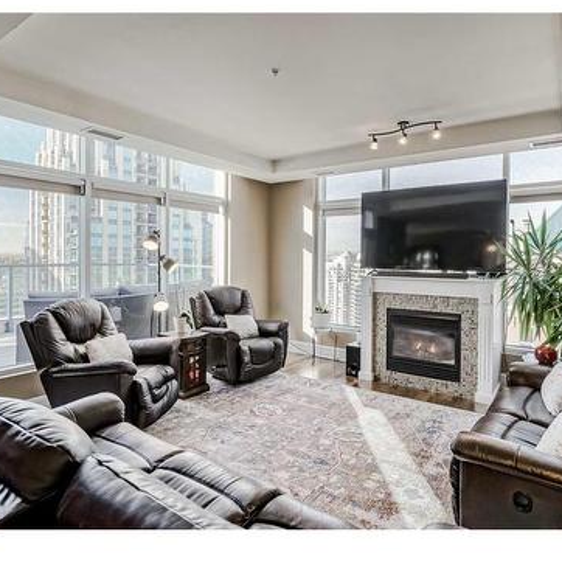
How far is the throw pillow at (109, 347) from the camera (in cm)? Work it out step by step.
Endpoints: (85, 348), (131, 348)
Real span ~ 39.3 cm
Span in the image = 131 - 85 = 46 px
Focal length ~ 410 px
Distance = focal length * real span / span in the image = 410 * 39.3 / 46 = 350.3 cm
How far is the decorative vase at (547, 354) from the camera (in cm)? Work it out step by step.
Endpoints: (534, 354), (558, 354)
Real span ~ 19.4 cm
Span in the image = 558 - 534 = 24 px
Distance = focal length * real span / span in the image = 410 * 19.4 / 24 = 331.4 cm
